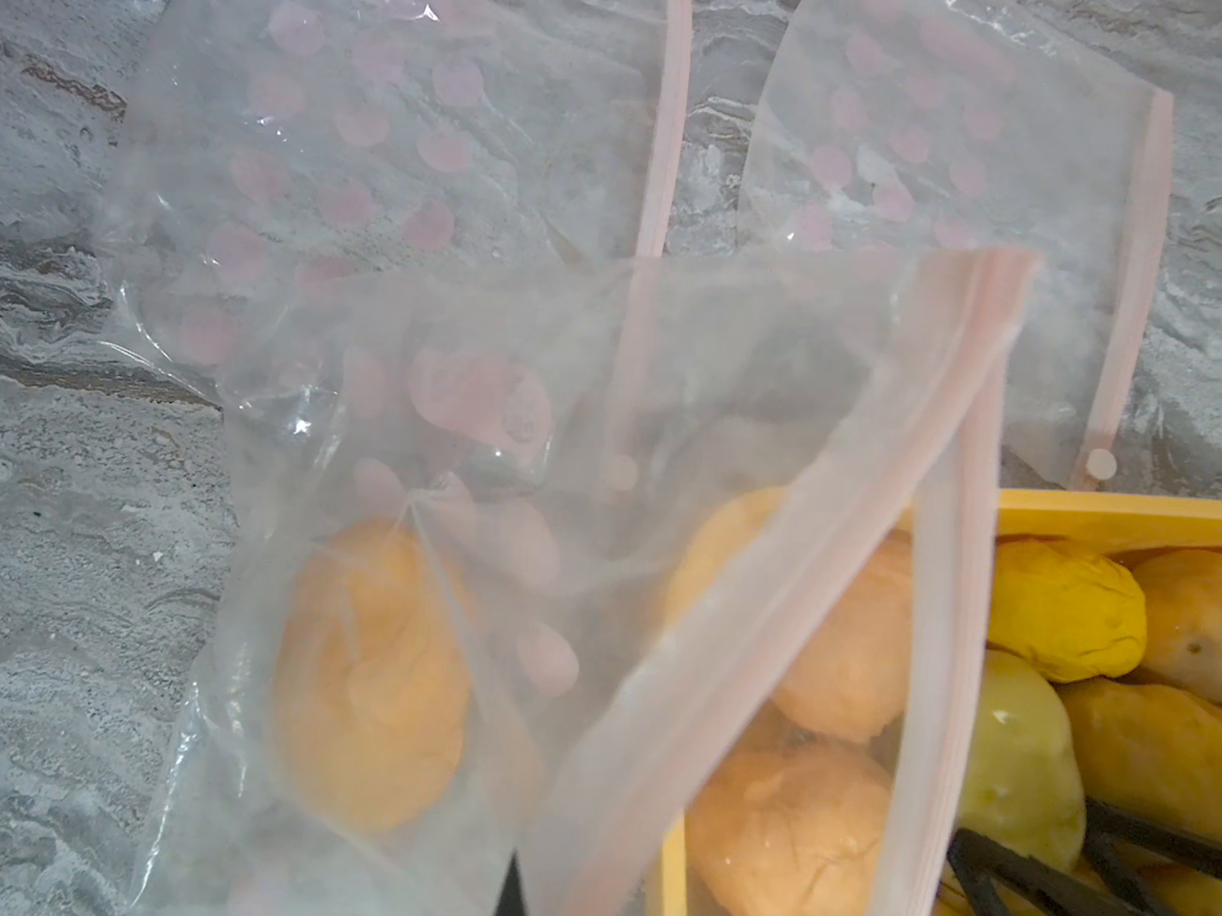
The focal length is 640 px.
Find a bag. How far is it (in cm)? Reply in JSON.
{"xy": [947, 126], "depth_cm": 36.1}
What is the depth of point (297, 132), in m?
0.30
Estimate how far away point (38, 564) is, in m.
0.25
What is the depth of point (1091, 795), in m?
0.26
